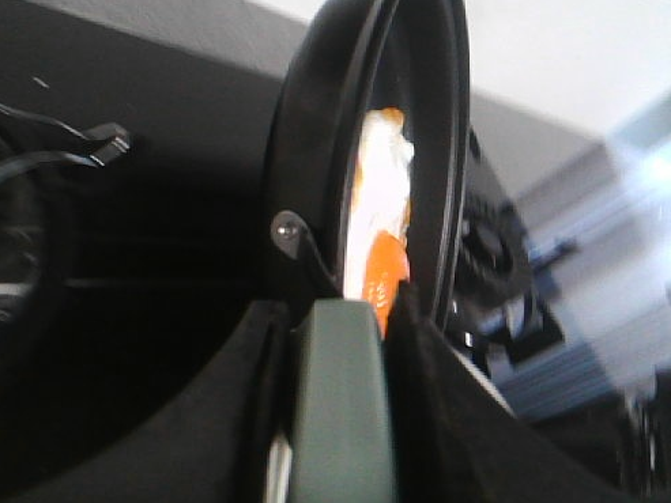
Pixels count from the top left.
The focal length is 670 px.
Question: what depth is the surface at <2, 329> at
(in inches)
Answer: About 11.3 in.

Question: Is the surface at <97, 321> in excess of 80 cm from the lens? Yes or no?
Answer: no

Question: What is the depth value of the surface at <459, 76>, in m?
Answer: Maybe 0.275 m.

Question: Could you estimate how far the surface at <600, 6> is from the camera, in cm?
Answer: The surface at <600, 6> sits about 79.1 cm away.

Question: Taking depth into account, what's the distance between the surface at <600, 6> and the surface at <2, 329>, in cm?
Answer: 75.9 cm

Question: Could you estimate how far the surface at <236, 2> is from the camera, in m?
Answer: It's about 0.584 m away.

